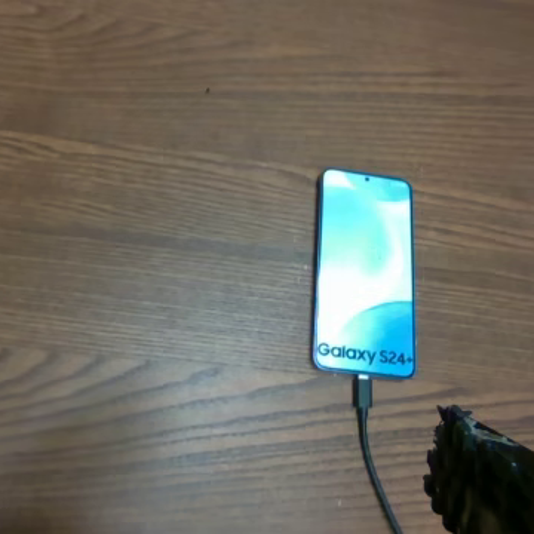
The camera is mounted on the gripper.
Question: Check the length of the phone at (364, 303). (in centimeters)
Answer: 15.6 centimeters

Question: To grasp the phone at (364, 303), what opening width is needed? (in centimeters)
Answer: 7.4 centimeters

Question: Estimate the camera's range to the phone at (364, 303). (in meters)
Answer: 0.351 meters

